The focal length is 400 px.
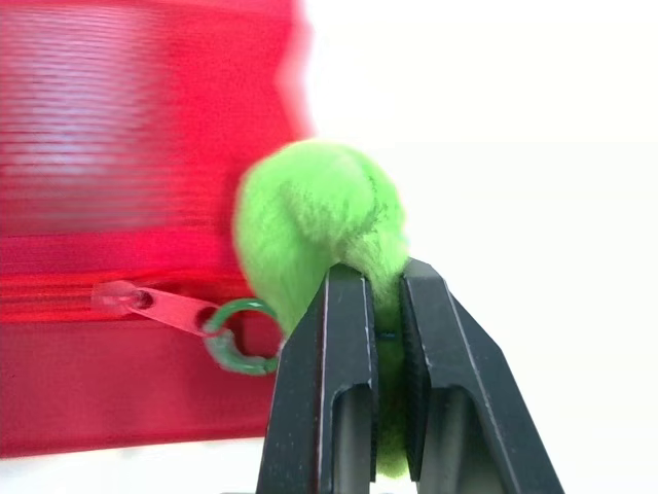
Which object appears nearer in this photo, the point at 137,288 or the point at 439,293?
the point at 439,293

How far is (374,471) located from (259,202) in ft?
0.21

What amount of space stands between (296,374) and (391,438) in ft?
0.08

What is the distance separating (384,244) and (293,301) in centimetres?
2.7

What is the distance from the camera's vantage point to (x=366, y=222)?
0.267 feet

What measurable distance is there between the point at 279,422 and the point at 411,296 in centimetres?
3.0

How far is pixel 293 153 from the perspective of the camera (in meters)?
0.10

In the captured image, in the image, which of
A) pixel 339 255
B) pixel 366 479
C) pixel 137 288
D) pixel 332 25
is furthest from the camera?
pixel 332 25

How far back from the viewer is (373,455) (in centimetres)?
6.2

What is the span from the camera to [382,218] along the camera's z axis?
3.27 inches

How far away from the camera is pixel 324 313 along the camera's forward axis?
0.222ft

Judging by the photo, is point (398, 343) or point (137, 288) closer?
point (398, 343)

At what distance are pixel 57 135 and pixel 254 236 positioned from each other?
9.5 centimetres

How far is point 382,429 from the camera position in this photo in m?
0.07

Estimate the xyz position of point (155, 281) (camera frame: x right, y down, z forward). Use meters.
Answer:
(-0.052, 0.011, 0.118)

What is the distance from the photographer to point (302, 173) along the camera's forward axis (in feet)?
0.30

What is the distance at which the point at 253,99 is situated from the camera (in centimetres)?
15.9

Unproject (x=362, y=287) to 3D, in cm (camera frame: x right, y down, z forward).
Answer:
(0.6, 0.8, 7.3)

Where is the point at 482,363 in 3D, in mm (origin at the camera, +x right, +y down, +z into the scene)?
(24, 19, 61)

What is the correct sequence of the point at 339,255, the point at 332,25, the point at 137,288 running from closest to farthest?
the point at 339,255, the point at 137,288, the point at 332,25

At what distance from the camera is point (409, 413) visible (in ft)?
0.22

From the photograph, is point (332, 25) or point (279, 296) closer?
point (279, 296)
